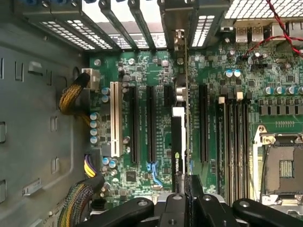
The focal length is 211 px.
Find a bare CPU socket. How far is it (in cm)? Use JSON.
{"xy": [286, 168], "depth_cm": 24.3}
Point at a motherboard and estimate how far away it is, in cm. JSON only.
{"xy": [160, 147], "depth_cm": 25.0}
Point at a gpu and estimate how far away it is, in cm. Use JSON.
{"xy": [181, 131], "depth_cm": 18.3}
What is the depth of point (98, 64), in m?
0.254
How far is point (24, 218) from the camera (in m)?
0.155
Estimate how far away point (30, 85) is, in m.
0.164
